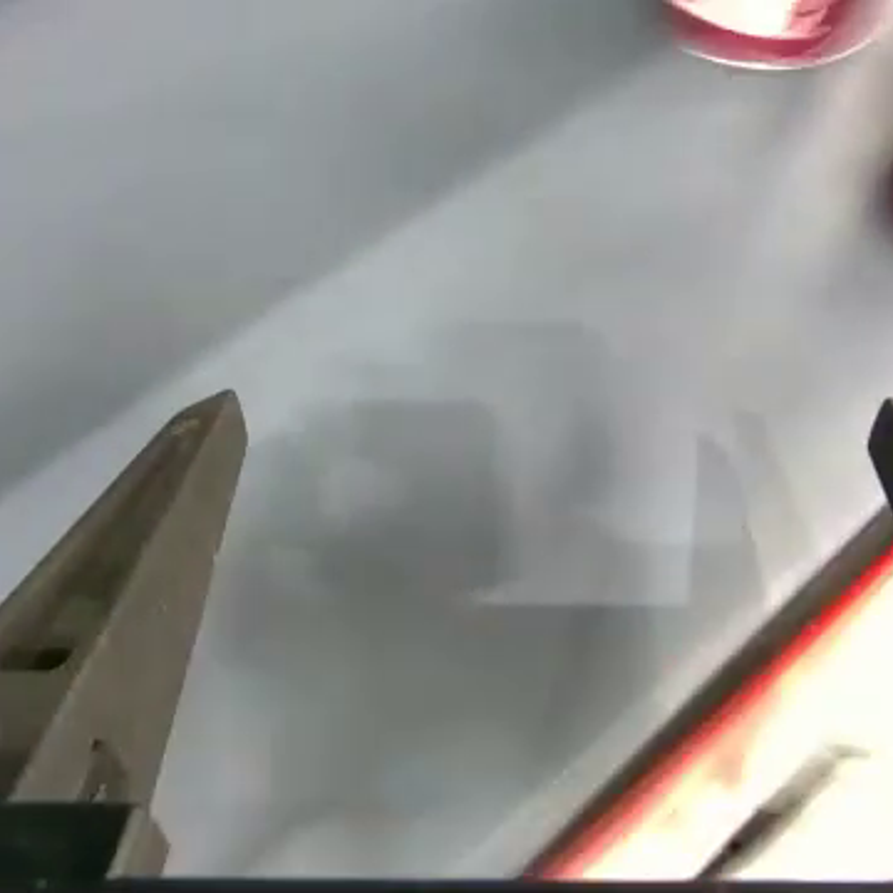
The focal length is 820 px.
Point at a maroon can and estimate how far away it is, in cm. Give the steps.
Location: (742, 38)
Edges: (678, 34), (871, 34)
Size in the image = 871 − 678 = 193 px
Real size ≈ 5.7 cm
Distance = focal length × real size / size in the image = 820 × 5.7 / 193 = 24.2 cm
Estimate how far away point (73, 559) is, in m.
0.088
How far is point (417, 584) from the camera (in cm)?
17.4
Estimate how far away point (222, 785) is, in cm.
15.9
